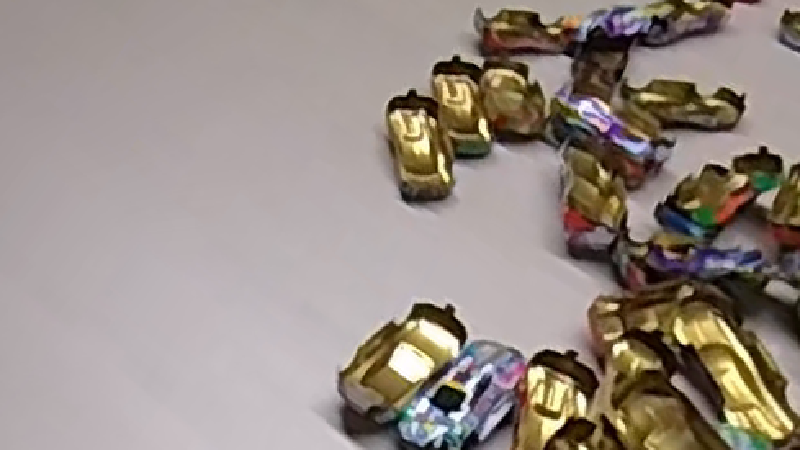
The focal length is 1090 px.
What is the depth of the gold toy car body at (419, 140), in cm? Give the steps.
Endpoints: (409, 91), (434, 203)
Real span ≈ 5.8 cm
Span in the image = √((434 - 409)² + (203 - 91)²) = 115 px
Distance = focal length · real span / span in the image = 1090 · 5.8 / 115 = 55.0 cm
